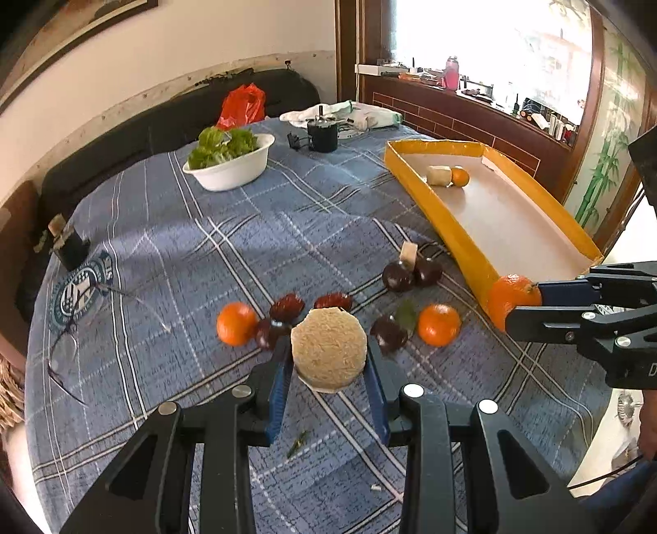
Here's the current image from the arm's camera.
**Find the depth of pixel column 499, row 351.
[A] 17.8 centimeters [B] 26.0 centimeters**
[A] 17.8 centimeters

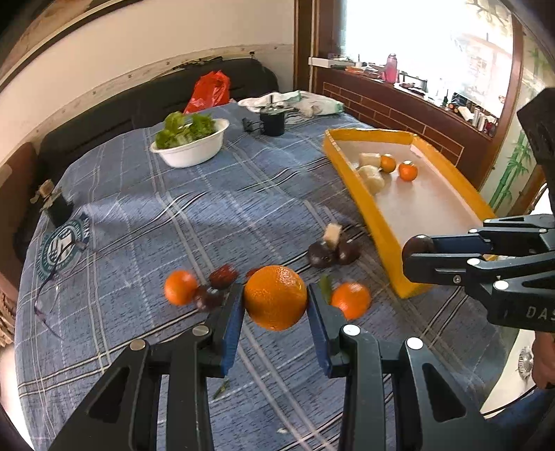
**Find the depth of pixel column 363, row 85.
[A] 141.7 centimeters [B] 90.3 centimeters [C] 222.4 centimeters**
[B] 90.3 centimeters

